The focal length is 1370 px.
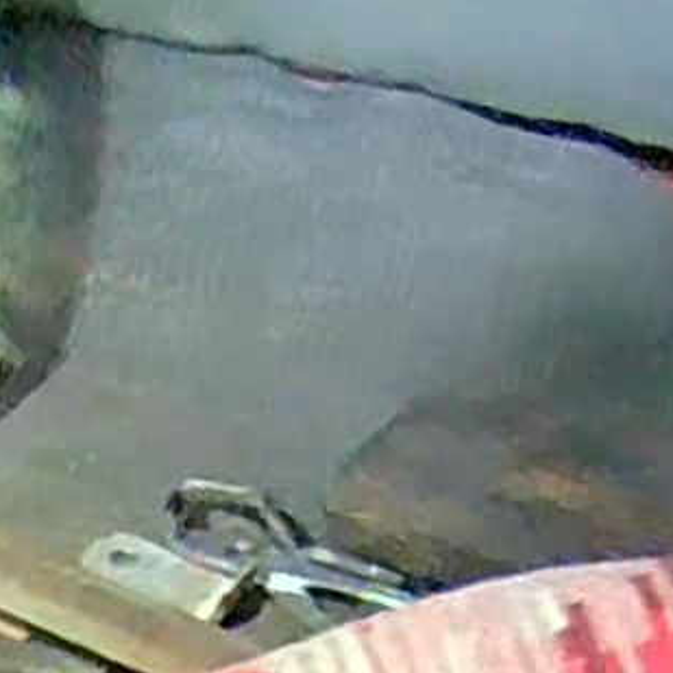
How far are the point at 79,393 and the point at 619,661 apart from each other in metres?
0.625

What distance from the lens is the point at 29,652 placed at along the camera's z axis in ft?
1.731

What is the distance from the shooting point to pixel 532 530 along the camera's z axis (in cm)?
64.3

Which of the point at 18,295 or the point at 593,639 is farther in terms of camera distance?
the point at 18,295

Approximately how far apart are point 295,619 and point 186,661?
118 mm

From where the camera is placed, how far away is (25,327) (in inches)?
33.20

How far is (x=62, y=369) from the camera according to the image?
83.7 cm

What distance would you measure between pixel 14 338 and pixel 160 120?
0.165 metres

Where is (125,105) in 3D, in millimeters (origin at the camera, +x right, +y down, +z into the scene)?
(-125, -136, 809)

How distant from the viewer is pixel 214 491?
648 mm

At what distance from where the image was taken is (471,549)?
62.5 centimetres

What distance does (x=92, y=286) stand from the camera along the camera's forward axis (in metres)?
0.835

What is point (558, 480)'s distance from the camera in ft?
2.091

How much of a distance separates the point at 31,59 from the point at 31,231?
10.3cm

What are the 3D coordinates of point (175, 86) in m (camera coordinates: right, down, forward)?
(-0.093, -0.144, 0.790)

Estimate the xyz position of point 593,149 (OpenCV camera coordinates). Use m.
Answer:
(0.130, -0.095, 0.703)

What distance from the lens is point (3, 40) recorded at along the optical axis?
2.687 feet

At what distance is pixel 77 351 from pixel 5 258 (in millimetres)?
74

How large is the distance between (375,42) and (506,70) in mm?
86
